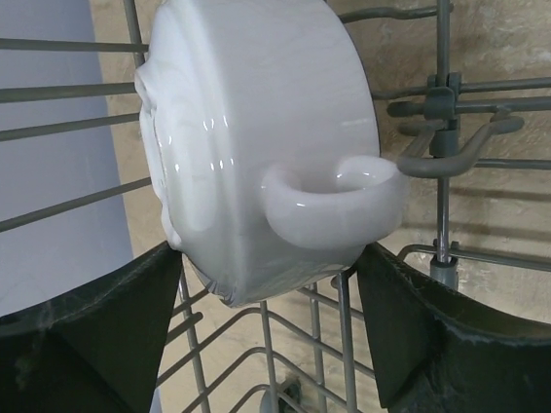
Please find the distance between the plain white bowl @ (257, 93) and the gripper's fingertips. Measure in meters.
Approximately 0.076 m
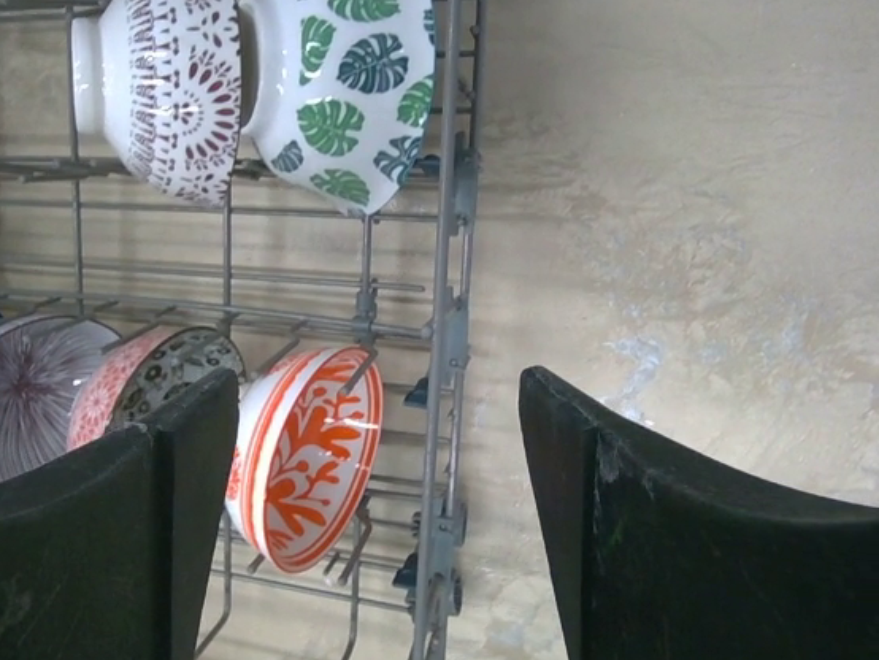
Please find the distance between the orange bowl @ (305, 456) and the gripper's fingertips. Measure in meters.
Approximately 0.175 m
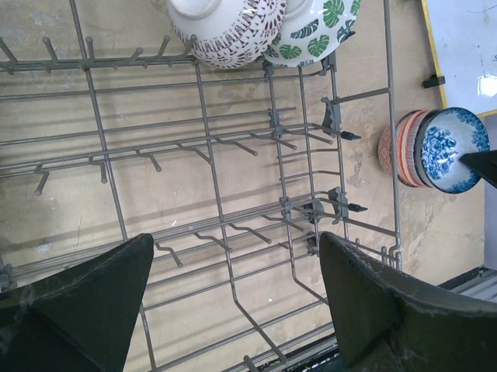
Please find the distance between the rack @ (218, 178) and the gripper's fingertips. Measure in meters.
Approximately 0.249 m
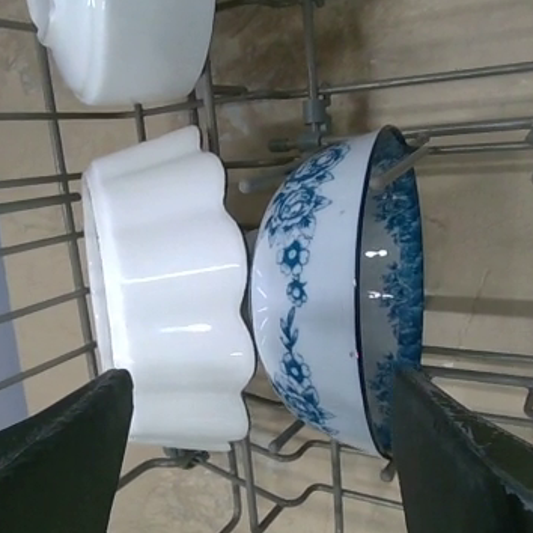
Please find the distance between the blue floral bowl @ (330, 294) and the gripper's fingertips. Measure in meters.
Approximately 0.032 m
